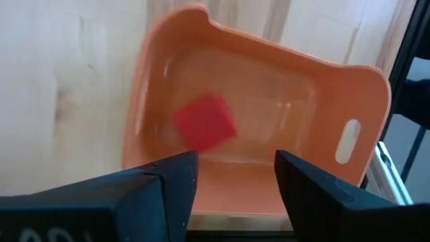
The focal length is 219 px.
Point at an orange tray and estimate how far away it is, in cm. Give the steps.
Position in the image: (349, 95)
Opposite edges: (218, 213), (277, 44)
Size in the image = √((277 − 218)² + (213 − 44)²) = 179 px
Actual size ≈ 11.9 cm
Depth = focal length × actual size / size in the image = 219 × 11.9 / 179 = 14.6 cm
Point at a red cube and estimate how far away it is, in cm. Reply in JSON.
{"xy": [206, 121], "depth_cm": 16.7}
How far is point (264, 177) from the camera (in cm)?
18.8
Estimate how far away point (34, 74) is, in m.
0.140
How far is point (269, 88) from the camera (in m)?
0.183
